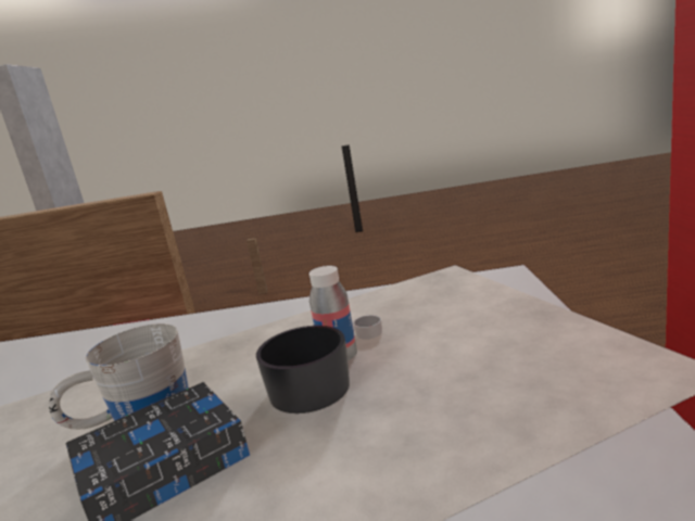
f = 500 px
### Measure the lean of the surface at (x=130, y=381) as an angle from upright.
4°.

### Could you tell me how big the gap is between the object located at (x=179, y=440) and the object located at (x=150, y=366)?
0.3 in.

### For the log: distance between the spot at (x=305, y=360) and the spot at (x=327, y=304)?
2.6 in.

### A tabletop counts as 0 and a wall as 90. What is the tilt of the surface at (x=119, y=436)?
0°.

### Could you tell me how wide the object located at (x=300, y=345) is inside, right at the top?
3.1 in.

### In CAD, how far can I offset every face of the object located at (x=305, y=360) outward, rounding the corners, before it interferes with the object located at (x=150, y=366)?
2.9 in.

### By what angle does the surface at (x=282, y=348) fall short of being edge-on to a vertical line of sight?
3°.

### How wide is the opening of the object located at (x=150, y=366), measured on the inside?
3.3 in.

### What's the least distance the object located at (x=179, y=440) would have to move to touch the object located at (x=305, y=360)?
1.8 in.

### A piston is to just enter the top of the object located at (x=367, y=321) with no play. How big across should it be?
1.2 in.

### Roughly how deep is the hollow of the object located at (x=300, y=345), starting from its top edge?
1.6 in.

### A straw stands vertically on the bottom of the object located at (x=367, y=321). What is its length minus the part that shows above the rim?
0.5 in.

